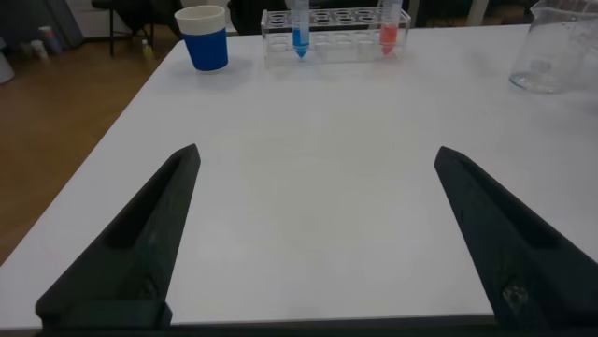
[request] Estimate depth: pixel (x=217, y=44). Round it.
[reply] 48 centimetres
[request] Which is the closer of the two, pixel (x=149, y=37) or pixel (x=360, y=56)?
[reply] pixel (x=360, y=56)
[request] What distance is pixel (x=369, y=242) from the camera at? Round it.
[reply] 26 centimetres
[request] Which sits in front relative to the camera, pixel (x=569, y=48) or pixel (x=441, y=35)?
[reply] pixel (x=569, y=48)
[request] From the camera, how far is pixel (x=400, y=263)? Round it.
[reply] 24 centimetres
